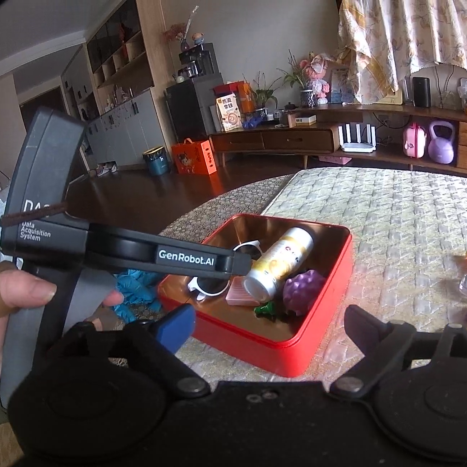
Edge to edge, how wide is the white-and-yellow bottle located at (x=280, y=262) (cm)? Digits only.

3.9

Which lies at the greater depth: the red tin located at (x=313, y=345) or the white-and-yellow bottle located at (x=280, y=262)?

white-and-yellow bottle

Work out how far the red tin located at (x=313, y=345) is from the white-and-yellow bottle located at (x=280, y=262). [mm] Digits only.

105

